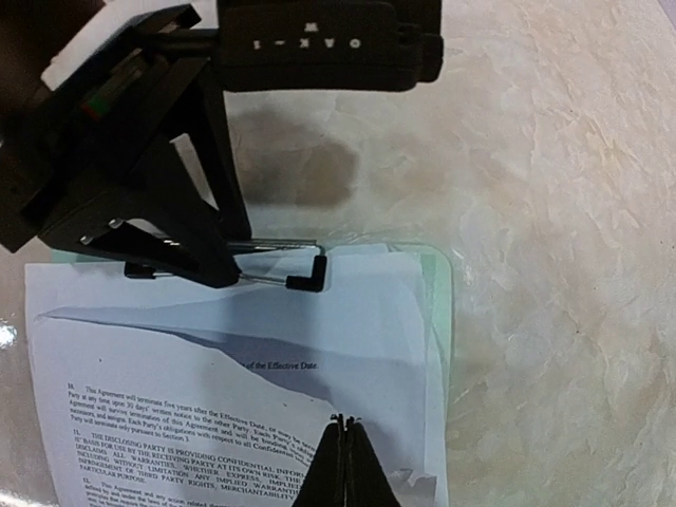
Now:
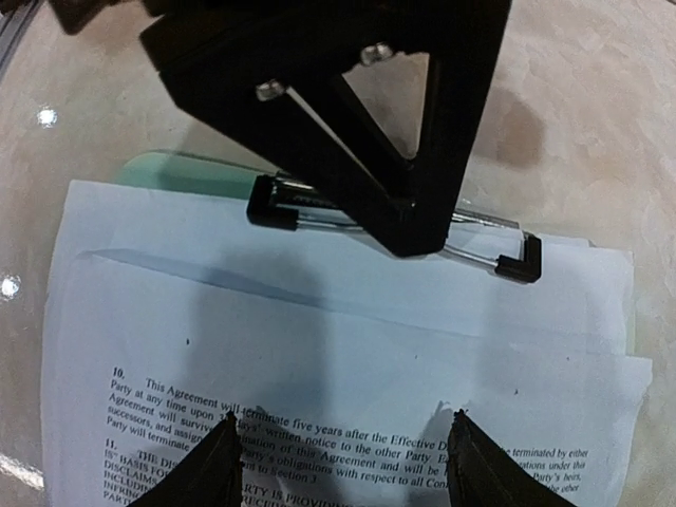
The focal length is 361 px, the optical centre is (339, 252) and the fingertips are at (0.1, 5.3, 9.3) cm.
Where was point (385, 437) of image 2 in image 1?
[216, 413]
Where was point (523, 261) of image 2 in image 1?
[310, 276]
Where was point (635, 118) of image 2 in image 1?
[460, 120]
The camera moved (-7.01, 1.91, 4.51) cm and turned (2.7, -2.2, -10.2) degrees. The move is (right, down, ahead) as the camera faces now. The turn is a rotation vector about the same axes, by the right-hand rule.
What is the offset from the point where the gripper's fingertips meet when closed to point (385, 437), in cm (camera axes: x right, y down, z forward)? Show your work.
Match in image 1: (216, 413)
Lens distortion: too large to triangulate
Depth ≈ 9.8 cm
Right of the camera ≈ 1.4 cm
Down from the camera ≈ 5.5 cm
From the fingertips = (right, down, depth) - fingertips = (1.4, 5.5, 9.8) - (0.1, 5.3, 9.3) = (1.3, 0.2, 0.5) cm
Would the fingertips close on that exact spot? yes
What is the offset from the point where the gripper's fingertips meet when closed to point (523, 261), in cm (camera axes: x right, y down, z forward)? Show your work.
Match in image 1: (310, 276)
Lens distortion: too large to triangulate
Depth ≈ 10.8 cm
Right of the camera ≈ 6.0 cm
Down from the camera ≈ 0.3 cm
From the fingertips = (right, down, depth) - fingertips = (6.0, 0.3, 10.8) - (0.1, 5.3, 9.3) = (5.9, -5.0, 1.5) cm
Would the fingertips close on that exact spot? no
